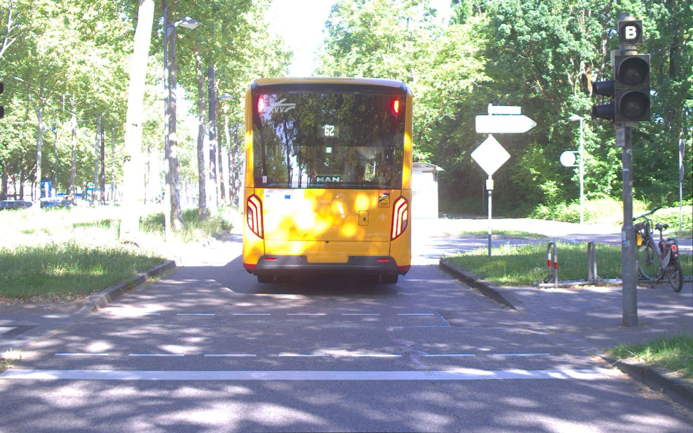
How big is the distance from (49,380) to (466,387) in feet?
11.3

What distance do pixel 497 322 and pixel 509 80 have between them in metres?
46.3

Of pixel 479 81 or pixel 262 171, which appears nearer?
pixel 262 171

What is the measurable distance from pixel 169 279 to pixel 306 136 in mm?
5158

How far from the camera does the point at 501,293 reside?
18.6m

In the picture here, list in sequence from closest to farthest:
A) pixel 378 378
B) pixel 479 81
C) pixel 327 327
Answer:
pixel 378 378, pixel 327 327, pixel 479 81

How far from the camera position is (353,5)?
2226 inches

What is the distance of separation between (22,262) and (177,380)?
13.6 m

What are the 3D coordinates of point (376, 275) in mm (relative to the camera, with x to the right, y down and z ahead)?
(479, 937, 18292)

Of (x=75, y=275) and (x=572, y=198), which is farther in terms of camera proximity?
(x=572, y=198)

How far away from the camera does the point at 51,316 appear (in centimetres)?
1567

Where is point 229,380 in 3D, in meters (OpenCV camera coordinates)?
(-0.96, 1.40, 10.38)

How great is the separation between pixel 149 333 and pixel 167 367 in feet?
9.27

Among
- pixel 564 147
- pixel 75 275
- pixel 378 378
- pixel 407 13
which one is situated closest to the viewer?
pixel 378 378

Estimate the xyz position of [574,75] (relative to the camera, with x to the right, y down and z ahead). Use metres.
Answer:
(10.52, -6.21, 56.63)

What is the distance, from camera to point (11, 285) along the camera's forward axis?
1881 cm

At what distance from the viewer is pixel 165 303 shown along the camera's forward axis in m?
17.4

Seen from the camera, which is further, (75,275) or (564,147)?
(564,147)

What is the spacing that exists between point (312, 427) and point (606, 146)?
49549 millimetres

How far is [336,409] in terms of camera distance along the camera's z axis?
906 centimetres

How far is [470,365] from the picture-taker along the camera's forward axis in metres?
11.5

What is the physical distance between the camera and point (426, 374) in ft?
36.0

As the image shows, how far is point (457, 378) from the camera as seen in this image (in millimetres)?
10566
